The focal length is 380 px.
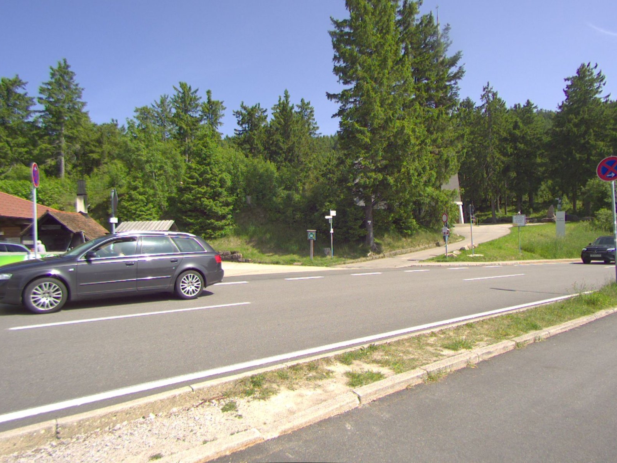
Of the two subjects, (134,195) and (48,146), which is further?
(48,146)

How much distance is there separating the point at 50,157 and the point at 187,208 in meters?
38.5

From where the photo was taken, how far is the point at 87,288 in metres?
7.17

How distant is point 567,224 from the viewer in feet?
134

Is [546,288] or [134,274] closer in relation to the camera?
[134,274]

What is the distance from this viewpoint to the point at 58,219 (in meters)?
24.9

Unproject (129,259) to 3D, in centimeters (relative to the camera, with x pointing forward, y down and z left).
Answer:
(761, 55, 361)

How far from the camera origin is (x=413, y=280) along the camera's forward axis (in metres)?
11.4

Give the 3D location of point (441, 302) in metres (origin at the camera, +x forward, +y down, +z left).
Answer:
(7.88, 1.41, -2.75)

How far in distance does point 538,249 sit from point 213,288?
91.9ft

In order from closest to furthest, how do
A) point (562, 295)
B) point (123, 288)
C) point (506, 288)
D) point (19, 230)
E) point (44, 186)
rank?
point (123, 288) < point (562, 295) < point (506, 288) < point (19, 230) < point (44, 186)

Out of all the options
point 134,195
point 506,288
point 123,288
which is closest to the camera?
point 123,288

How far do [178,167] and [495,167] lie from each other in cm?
5896

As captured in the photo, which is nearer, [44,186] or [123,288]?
[123,288]

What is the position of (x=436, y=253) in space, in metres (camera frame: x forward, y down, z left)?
(24.94, 1.37, -8.33)

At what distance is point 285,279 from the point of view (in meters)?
11.7

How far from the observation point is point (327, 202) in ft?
104

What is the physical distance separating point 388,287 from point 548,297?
3573 mm

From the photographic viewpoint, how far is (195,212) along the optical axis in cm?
2928

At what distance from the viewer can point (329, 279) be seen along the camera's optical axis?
1174cm

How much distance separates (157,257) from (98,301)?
4.60ft

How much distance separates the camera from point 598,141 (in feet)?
164

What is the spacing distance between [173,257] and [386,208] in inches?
1009
